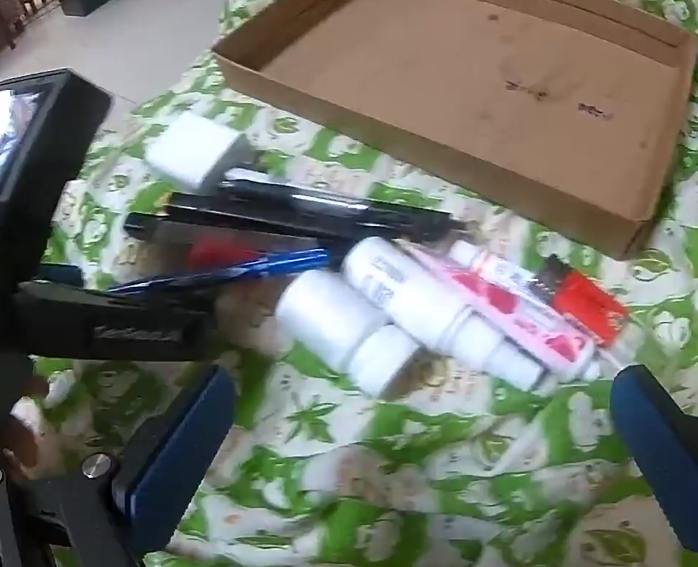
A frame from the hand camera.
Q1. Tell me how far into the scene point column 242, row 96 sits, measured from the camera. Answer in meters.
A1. Roughly 0.299 m.

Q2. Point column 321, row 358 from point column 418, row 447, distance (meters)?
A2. They're about 0.055 m apart.

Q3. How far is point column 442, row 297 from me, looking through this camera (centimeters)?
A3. Close to 18.1 cm.

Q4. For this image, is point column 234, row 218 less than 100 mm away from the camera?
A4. No.

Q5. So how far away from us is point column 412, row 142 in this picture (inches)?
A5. Around 8.6 in.

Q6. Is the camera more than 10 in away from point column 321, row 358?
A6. No.

